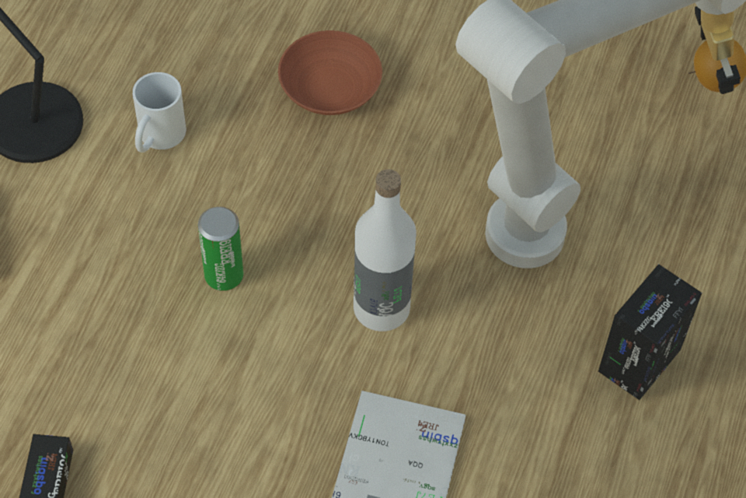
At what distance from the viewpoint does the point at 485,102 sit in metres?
2.40

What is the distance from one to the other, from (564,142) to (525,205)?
25.7 centimetres

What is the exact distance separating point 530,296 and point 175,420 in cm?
50.4

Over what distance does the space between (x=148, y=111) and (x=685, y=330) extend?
78.3cm

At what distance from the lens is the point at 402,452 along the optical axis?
2.09 metres

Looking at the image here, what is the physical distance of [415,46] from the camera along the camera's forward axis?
2452 mm

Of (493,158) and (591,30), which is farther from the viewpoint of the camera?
(493,158)

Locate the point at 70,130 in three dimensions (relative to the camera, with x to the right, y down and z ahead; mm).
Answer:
(-428, -168, 2335)

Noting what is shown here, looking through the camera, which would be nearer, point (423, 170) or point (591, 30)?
point (591, 30)

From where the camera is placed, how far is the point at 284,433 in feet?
6.93

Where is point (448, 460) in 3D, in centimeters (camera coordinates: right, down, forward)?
(9.6, 26.7, 208.7)

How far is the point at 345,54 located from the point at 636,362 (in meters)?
0.66

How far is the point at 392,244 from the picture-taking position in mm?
2028

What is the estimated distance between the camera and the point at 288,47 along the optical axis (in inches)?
94.26

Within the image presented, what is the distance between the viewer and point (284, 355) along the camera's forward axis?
217.3 cm

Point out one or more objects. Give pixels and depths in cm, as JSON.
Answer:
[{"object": "box", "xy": [649, 331], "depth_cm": 203.0}, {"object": "bowl", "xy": [329, 72], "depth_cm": 241.8}]

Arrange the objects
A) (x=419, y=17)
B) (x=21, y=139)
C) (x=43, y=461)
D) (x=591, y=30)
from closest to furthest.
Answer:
(x=591, y=30) < (x=43, y=461) < (x=21, y=139) < (x=419, y=17)

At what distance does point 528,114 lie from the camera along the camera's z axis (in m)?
1.92
